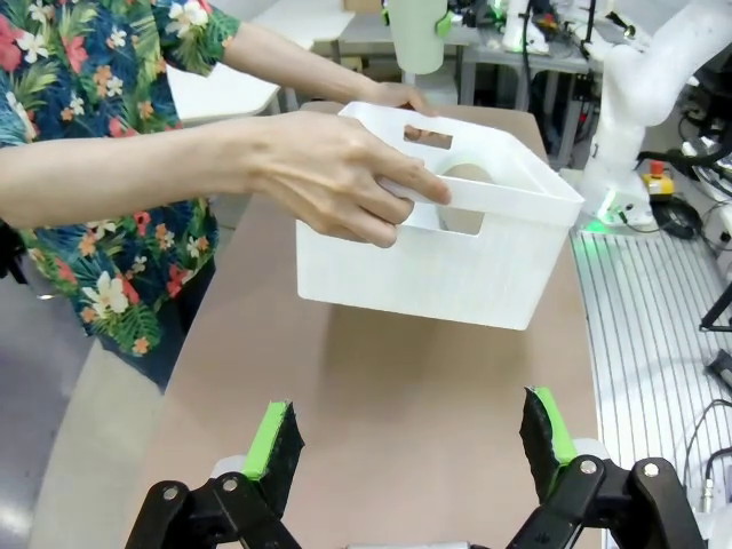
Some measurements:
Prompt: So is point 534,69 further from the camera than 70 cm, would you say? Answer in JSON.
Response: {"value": true}

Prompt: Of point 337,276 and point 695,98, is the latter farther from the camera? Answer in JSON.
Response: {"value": true}

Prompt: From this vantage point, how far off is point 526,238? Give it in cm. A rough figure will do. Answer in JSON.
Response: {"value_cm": 35}

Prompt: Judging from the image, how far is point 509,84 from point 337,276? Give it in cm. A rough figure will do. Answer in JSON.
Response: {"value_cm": 256}

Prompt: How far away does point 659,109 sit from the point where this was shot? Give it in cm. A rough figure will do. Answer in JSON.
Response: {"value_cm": 61}

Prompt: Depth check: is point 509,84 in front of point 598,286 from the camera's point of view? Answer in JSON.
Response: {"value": false}

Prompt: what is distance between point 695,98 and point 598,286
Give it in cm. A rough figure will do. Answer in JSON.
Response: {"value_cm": 482}

